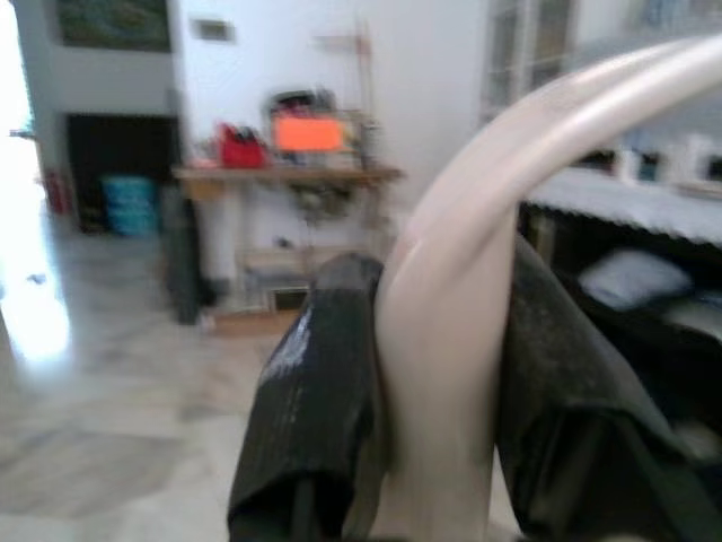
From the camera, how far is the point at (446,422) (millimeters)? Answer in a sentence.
From where the picture was taken, the point at (446,422) is about 69 millimeters away.
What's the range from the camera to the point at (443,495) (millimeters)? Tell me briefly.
The point at (443,495) is at a depth of 76 millimeters.
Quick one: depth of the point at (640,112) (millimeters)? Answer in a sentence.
The camera sees the point at (640,112) at a depth of 76 millimeters.
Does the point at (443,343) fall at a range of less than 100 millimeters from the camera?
yes
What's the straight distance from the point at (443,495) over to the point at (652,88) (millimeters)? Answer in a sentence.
From the point at (443,495) to the point at (652,88) it is 76 millimeters.
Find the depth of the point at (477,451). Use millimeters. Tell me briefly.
The depth at the point at (477,451) is 73 millimeters.
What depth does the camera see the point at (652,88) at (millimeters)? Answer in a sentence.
Along the camera's viewing axis, the point at (652,88) is 75 millimeters out.
